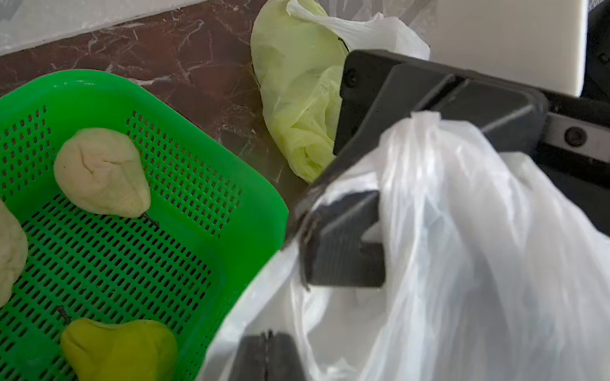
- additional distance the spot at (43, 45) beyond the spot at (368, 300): 34.0 cm
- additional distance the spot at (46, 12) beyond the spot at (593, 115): 32.7 cm
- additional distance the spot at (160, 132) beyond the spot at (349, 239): 26.7 cm
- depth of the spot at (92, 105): 35.5 cm
